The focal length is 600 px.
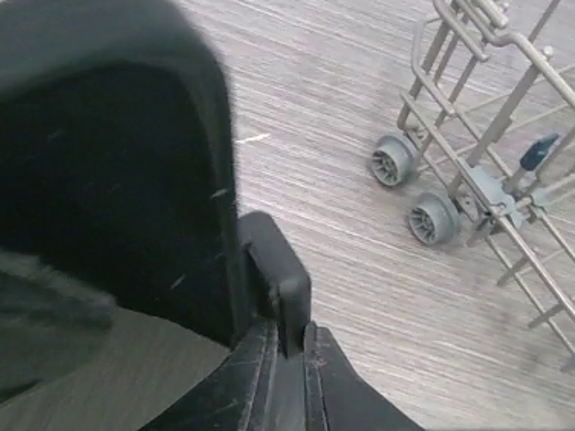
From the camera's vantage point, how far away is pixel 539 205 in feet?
1.174

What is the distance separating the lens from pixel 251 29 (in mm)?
455

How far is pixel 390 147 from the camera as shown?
380 mm

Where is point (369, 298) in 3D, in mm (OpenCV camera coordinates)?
(50, 51, 359)

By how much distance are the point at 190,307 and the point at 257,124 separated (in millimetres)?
305

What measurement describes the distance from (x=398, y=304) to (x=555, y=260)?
0.389ft

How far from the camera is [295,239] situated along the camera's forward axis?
0.372 metres

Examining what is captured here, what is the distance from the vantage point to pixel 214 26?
1.481 ft

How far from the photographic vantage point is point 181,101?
0.229 ft

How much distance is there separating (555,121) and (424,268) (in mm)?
174

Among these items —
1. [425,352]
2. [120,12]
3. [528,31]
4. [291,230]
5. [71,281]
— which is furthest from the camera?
[528,31]

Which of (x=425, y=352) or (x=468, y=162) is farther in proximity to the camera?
(x=425, y=352)

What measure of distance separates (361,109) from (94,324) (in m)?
0.362

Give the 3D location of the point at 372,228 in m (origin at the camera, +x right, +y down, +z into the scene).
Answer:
(0.054, 0.009, 0.384)

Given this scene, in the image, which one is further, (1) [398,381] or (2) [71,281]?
(1) [398,381]

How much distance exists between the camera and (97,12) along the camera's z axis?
0.062 metres

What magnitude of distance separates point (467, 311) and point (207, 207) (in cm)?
30.9

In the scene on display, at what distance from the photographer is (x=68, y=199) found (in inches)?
2.92

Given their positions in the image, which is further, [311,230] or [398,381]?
[311,230]

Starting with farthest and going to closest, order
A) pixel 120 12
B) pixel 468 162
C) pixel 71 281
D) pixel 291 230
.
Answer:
pixel 291 230
pixel 468 162
pixel 71 281
pixel 120 12

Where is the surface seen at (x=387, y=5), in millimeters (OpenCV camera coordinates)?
(80, -166, 491)

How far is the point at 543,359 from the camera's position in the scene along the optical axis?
0.355 m

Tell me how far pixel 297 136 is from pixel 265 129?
0.022 metres
